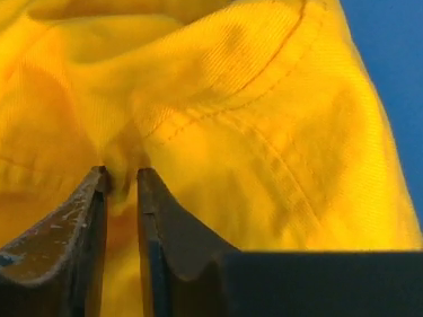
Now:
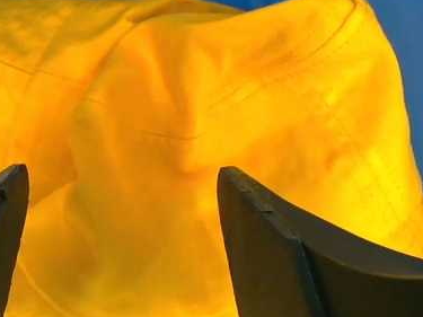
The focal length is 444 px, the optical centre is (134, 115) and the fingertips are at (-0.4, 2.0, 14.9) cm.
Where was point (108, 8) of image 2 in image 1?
out of view
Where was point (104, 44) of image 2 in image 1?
[6, 49]
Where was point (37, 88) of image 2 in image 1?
out of view
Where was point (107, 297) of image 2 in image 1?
out of view
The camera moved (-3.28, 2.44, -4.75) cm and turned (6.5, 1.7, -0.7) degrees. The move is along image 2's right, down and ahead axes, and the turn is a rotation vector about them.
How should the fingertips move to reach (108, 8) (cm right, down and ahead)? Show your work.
Match in image 1: out of view, so can't triangulate
Estimated depth: about 19.8 cm
Right of the camera = (x - centre x) * depth / focal length = (108 - 134) * 19.8 / 444 = -1.2 cm
Down from the camera = (y - centre y) * depth / focal length = (8 - 115) * 19.8 / 444 = -4.8 cm
Offset = (right, down, depth) - fingertips = (-1.2, -4.8, 19.8) - (-0.4, 2.0, 14.9) = (-0.8, -6.8, 4.9) cm
If I closed now, would that point be between the fingertips? no
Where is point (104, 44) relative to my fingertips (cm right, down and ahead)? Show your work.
Match in image 1: (6, 49)
Lens distortion: small
Corrected for the turn = (6, 49) rotated by (-6.5, -1.7, 0.7) degrees = (-6, 98)
Parallax in x = -6 - 104 = -110 px
Pixels from centre = -6 - 134 = -140 px
Depth = (focal length * move right - pixels from centre * move ahead) / parallax = (444 * (-3.28) - (-140) * (-4.75)) / (-110) = (-1456.32 - 665) / (-110) = -2121.32 / (-110) = 19.3 cm
Right of the camera = (x - centre x) * depth / focal length = (104 - 134) * 19.3 / 444 = -1.3 cm
Down from the camera = (y - centre y) * depth / focal length = (44 - 115) * 19.3 / 444 = -3.1 cm
Offset = (right, down, depth) - fingertips = (-1.3, -3.1, 19.3) - (-0.4, 2.0, 14.9) = (-0.9, -5.1, 4.4) cm
If I closed now, would that point be between the fingertips? no
